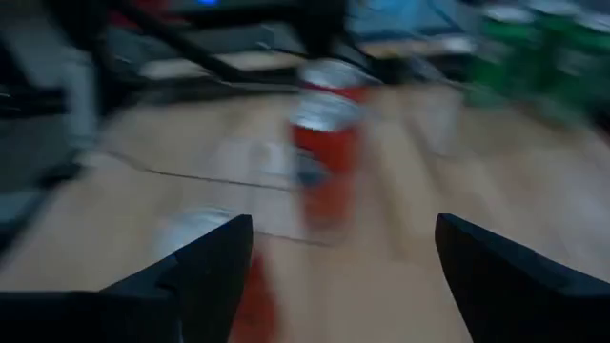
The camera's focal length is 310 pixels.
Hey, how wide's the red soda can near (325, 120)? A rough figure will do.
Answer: 5 centimeters
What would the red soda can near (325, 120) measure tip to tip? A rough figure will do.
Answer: 13 centimeters
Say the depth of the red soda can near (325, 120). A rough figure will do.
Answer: 25 centimeters
